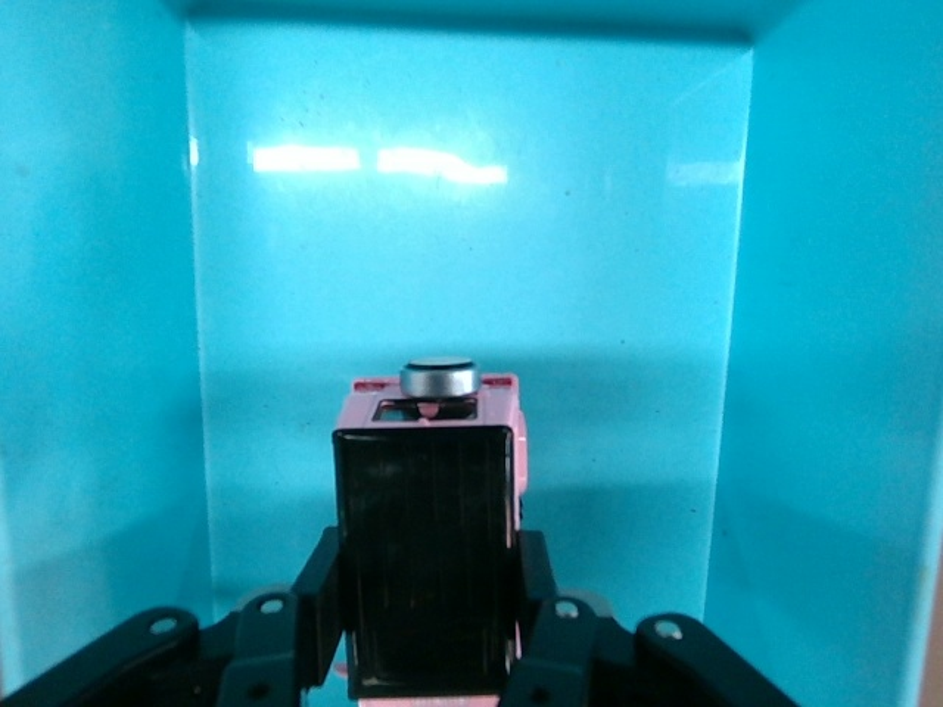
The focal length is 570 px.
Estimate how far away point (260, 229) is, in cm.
21.9
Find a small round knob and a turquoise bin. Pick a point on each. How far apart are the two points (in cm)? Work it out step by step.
Small round knob: pixel (444, 376), depth: about 14.9 cm
Turquoise bin: pixel (663, 209), depth: about 23.2 cm
Gap in the image plane: about 10.7 cm
Depth gap = 23.2 - 14.9 = 8.3 cm
Total distance = sqrt(gap in the image plane^2 + depth gap^2) = sqrt(10.7^2 + 8.3^2) = 13.5 cm
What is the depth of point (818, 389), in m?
0.185
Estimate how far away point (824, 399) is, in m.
0.182
